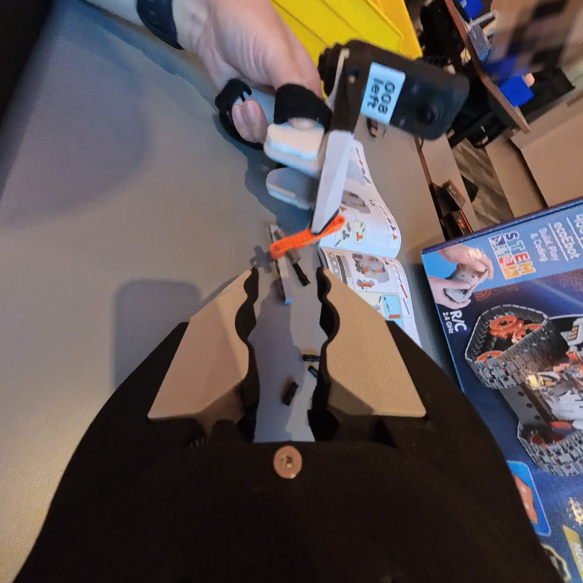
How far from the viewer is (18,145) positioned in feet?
0.457

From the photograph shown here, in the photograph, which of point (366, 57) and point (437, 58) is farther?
point (437, 58)

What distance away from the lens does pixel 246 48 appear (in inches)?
6.69

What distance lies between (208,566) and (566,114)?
8.210 m

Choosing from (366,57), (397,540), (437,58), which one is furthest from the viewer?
(437,58)

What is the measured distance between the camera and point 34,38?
0.160 m

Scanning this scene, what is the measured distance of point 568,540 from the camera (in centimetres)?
19.7

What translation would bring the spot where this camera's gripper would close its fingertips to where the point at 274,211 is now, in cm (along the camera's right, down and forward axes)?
(-1.4, -6.1, 7.4)

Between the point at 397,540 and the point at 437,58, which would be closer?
the point at 397,540

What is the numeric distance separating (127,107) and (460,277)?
0.345 metres

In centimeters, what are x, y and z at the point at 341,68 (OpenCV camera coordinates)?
(3.3, -14.4, 15.8)

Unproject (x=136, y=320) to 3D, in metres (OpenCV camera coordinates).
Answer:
(-0.090, 0.017, 0.143)

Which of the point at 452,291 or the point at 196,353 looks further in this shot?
the point at 452,291

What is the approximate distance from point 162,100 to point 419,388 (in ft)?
0.877

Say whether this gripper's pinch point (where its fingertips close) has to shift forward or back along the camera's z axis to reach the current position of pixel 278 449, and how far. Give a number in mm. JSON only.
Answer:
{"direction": "back", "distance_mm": 101}

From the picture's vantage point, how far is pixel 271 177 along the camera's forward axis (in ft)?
0.644

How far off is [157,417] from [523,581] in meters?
0.075

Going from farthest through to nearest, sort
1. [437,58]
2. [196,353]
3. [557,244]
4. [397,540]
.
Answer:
[437,58] > [557,244] > [196,353] > [397,540]

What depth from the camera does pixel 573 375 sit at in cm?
21.1

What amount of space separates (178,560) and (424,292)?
0.345 m

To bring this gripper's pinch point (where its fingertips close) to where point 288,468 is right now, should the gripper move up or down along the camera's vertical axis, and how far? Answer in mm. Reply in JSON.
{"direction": "down", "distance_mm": 51}

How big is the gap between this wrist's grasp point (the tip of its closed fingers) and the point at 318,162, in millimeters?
75

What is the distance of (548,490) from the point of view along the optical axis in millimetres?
208

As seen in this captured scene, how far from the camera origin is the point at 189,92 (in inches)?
8.60

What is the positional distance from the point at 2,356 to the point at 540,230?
407 mm

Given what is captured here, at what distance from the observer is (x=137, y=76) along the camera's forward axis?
0.195m

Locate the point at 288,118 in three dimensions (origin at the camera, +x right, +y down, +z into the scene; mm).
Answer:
(-2, -117, 166)
